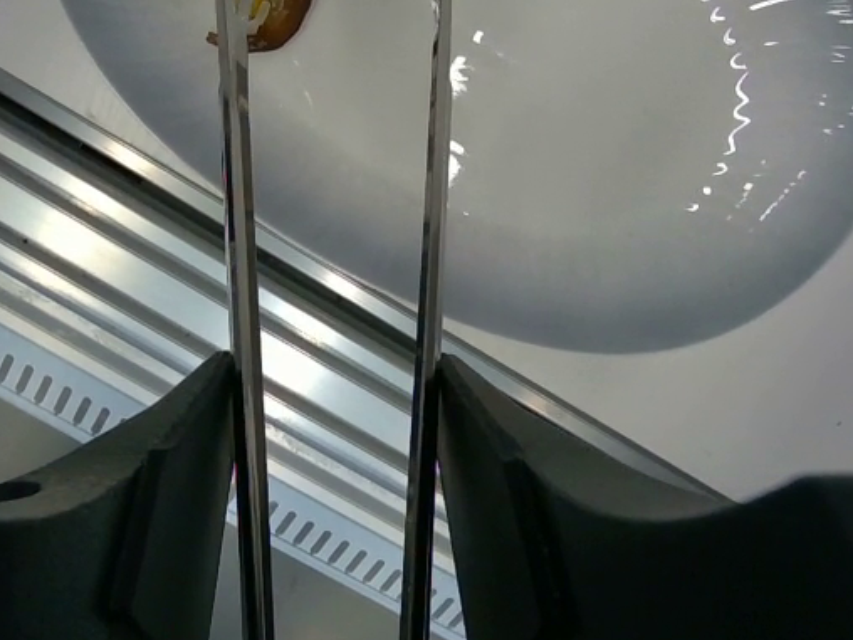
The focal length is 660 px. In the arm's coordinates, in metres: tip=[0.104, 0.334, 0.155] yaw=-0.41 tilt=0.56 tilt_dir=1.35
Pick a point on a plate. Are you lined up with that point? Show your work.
Plate: pixel (662, 69)
Going straight down, the gripper lands at: (373, 234)
Gap right in the image ≈ 0.109 m
Gap up in the image ≈ 0.064 m
Image right, in the arm's axes = (cos(yaw), sin(yaw)) = (cos(-0.41), sin(-0.41)) = (0.917, -0.399)
Image up, in the arm's axes = (-sin(yaw), cos(yaw)) = (0.399, 0.917)
Move = gap right · image right + gap up · image up = 0.109 · (0.917, -0.399) + 0.064 · (0.399, 0.917) = (0.125, 0.015) m
New position = tip + move = (0.104, 0.334) + (0.125, 0.015) = (0.229, 0.349) m
Length of the move = √(0.125² + 0.015²) = 0.126 m
Lined up (within 0.02 m)? 0.126 ≥ 0.02, so no
